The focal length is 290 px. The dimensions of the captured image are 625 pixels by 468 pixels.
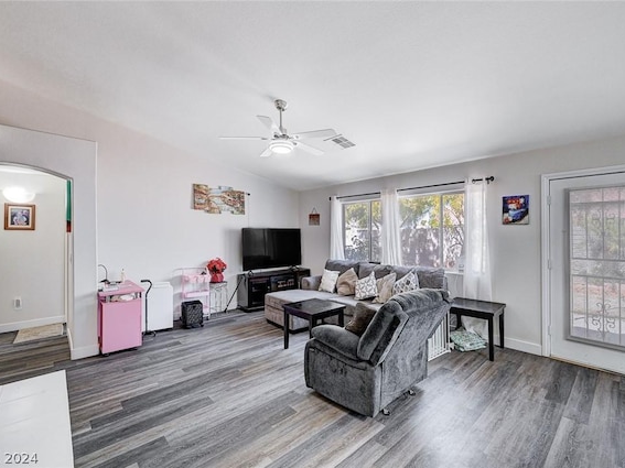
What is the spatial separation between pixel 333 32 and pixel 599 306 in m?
3.89

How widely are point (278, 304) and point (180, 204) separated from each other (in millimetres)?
2497

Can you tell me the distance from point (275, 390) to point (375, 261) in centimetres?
321

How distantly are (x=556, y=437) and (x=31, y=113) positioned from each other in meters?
6.43

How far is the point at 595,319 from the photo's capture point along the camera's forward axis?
10.3 ft

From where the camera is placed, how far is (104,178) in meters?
4.48

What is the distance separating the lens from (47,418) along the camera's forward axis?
1598 millimetres

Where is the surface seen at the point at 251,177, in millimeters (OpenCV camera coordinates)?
(-1252, -1169, 6158)

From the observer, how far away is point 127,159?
4.68 m

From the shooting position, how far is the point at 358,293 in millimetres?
4545

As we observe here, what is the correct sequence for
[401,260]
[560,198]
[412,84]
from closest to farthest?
[412,84], [560,198], [401,260]

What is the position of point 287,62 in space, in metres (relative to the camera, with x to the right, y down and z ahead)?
(-0.22, -1.52, 2.60)

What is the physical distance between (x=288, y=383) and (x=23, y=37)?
419 cm

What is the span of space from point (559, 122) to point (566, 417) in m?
2.72

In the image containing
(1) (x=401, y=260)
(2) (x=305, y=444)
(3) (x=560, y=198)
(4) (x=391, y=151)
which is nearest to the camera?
(2) (x=305, y=444)

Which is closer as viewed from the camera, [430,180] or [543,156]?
[543,156]

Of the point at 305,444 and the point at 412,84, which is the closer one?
the point at 305,444

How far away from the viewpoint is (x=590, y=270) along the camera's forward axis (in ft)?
10.4

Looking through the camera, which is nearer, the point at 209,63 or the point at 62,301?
the point at 209,63

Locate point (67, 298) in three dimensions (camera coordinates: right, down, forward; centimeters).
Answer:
(-377, 101, 467)

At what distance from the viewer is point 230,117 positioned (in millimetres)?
3814

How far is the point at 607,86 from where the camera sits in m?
2.33

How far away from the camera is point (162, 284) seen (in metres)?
4.76
